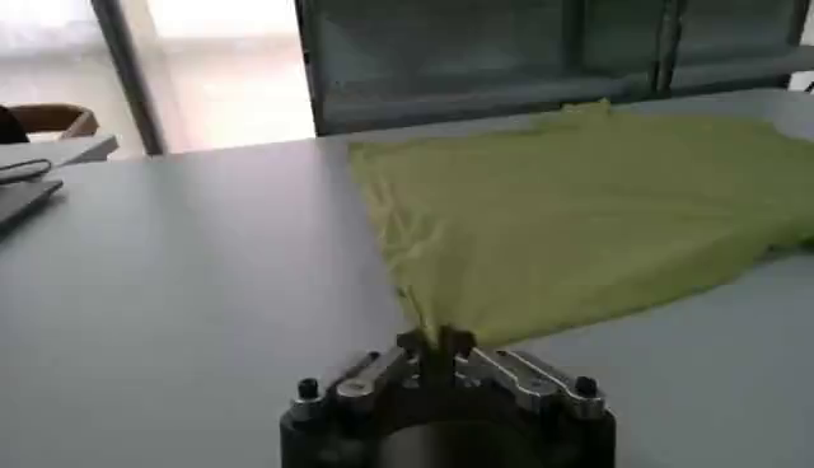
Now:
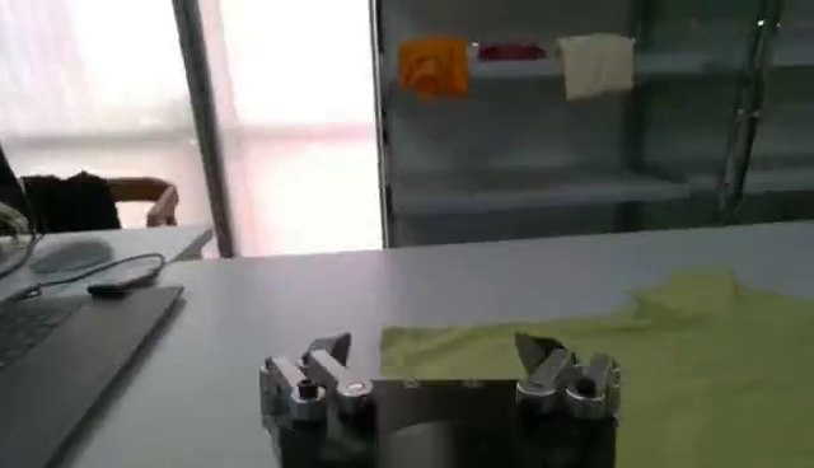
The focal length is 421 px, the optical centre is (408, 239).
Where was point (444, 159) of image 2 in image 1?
[381, 67]
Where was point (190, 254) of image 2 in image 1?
[87, 159]
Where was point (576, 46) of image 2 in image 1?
out of view
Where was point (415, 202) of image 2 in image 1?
[348, 110]
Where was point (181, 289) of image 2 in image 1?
[59, 184]
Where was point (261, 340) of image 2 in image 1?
[138, 218]
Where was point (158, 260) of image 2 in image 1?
[45, 164]
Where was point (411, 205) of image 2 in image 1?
[344, 113]
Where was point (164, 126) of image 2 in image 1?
[68, 42]
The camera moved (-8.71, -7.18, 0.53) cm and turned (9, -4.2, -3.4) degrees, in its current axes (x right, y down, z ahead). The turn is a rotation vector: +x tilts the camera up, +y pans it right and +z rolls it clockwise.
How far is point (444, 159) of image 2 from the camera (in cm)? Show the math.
In image 1: (381, 67)
Lens distortion: small
With the camera's turn undone = (381, 67) rotated by (-9, 4.2, 3.4) degrees = (420, 140)
Shift in x = 420 - 444 = -24 px
Pixels from centre = 420 - 408 = 12 px
Depth = (focal length * move right - pixels from centre * move ahead) / shift = (421 * (-8.71) - 12 * 0.53) / (-24) = (-3666.91 - 6.36) / (-24) = -3673.27 / (-24) = 153.1 cm
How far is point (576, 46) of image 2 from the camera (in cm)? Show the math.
In image 1: out of view, so can't triangulate
Depth by eye ~ 111.3 cm
